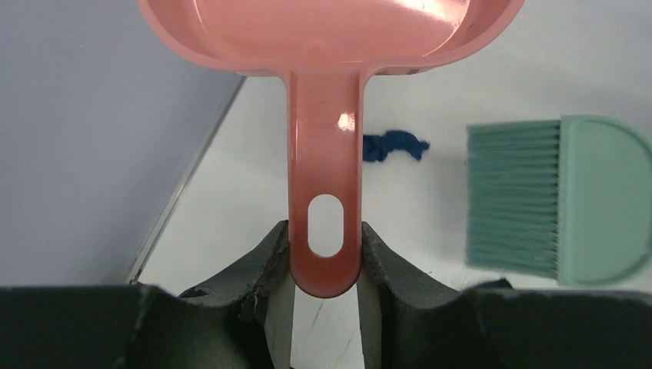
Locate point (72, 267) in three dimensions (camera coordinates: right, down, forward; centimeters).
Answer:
(-27.1, 8.3, 34.6)

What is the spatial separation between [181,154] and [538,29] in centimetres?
46.9

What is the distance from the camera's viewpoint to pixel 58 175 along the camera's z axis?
0.30 meters

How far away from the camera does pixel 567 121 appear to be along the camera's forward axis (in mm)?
224

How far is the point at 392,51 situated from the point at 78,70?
0.29 m

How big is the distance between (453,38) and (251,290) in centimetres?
11.3

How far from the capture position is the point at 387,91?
412 mm

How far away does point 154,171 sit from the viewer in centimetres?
39.9

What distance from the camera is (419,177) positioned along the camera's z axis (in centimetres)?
37.7

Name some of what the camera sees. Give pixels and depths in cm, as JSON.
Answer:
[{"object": "dark blue crumpled paper scrap", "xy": [394, 145], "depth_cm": 38.3}, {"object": "pink plastic dustpan", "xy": [323, 46], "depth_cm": 12.8}]

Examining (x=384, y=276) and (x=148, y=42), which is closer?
(x=384, y=276)

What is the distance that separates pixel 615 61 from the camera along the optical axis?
0.38 metres

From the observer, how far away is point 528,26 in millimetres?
407

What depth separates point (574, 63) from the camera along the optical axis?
0.39 metres

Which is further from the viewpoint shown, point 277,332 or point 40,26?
point 40,26

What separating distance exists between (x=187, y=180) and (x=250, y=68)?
351mm

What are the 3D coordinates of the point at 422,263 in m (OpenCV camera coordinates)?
(0.097, 0.079, 0.351)
